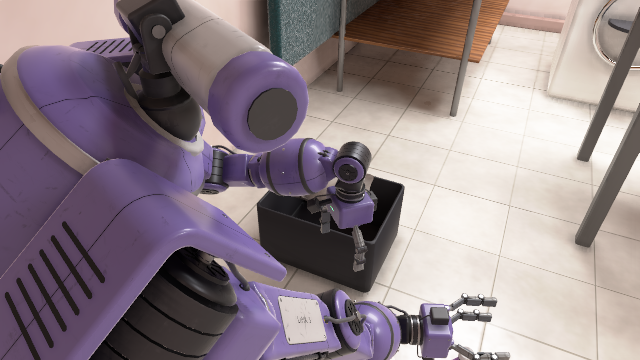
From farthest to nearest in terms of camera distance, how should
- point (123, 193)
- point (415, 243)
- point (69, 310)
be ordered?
point (415, 243) → point (123, 193) → point (69, 310)

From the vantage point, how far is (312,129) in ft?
7.323

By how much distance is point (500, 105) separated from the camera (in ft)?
8.106

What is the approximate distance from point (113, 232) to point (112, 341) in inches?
3.49

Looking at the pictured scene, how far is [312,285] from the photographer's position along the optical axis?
144.2 centimetres

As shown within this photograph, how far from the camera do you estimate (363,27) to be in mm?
2514

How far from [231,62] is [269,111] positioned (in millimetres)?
47

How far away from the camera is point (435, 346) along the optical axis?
37.20 inches

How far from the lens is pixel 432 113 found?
2.385 meters

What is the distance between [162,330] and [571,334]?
134.1cm

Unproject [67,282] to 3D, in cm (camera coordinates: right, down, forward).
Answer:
(-16.7, 6.8, 29.7)

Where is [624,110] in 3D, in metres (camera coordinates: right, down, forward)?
(1.640, -0.374, 2.425)

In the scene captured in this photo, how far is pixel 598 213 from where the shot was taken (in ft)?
4.944

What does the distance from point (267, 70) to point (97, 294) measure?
0.190 metres

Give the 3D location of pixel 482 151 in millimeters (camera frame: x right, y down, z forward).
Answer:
(756, -133, 2094)

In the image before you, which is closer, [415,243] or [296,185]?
[296,185]

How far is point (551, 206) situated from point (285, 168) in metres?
1.317

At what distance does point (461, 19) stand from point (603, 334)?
1.940 m

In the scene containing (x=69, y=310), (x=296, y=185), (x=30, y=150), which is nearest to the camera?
(x=69, y=310)

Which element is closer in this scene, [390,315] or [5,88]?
[5,88]

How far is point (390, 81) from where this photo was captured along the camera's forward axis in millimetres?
2701

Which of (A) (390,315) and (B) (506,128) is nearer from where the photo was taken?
(A) (390,315)

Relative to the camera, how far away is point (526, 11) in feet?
11.551
